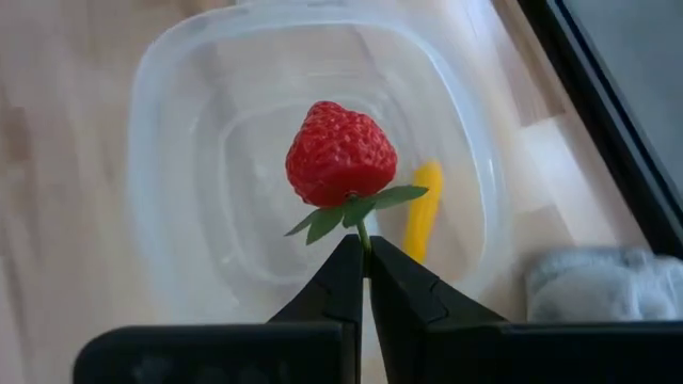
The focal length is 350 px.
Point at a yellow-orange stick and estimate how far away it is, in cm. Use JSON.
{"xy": [424, 219], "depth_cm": 20.2}
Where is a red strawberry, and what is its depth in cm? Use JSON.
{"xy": [339, 155], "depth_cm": 11.1}
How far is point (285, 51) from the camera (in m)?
0.219
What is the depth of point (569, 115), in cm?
24.6
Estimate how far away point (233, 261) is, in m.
0.188
